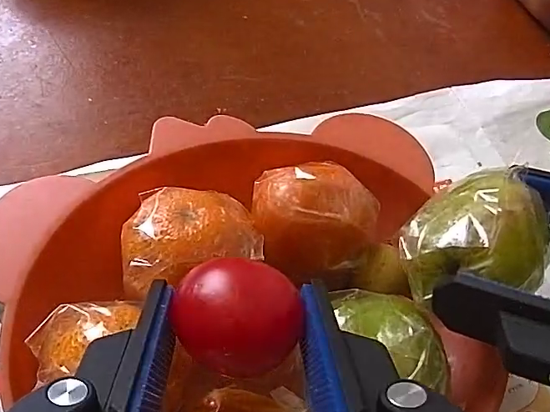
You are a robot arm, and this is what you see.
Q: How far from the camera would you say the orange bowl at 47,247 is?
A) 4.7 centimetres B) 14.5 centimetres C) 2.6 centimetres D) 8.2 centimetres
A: B
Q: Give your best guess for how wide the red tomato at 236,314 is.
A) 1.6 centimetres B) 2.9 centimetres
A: B
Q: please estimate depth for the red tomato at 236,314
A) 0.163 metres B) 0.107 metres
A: B
